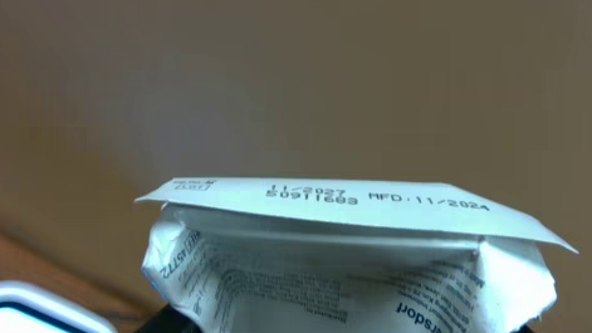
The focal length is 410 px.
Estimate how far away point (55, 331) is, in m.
0.22
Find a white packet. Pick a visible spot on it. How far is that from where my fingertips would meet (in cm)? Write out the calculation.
Where the fingertips would meet: pixel (336, 283), depth ≈ 9.5 cm
White packet: pixel (317, 269), depth ≈ 7.6 cm
Forward = object depth - fingertip depth = 7.6 - 9.5 = -1.9 cm
Right of the fingertips ≈ -0.3 cm
Down from the fingertips ≈ -1.0 cm
Distance = √(forward² + right² + down²) = √((-1.9)² + (-0.3)² + (-1.0)²) = 2.2 cm
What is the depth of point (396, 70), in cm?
20.2
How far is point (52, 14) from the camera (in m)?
0.20
